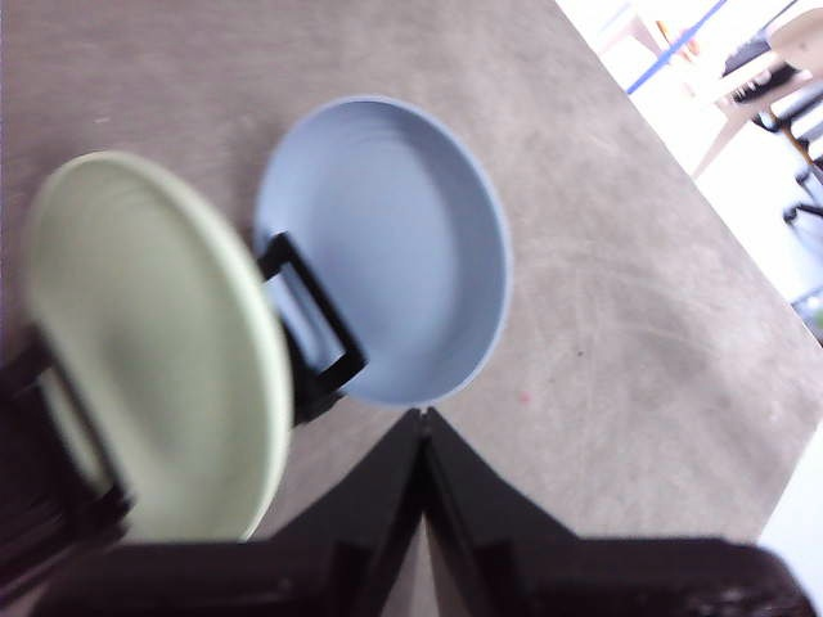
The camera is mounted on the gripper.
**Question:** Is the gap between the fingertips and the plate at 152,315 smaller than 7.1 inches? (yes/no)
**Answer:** no

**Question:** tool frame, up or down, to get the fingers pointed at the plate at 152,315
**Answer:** down

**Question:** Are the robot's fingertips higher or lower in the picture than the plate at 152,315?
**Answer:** lower

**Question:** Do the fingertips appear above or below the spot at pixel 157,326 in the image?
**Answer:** below

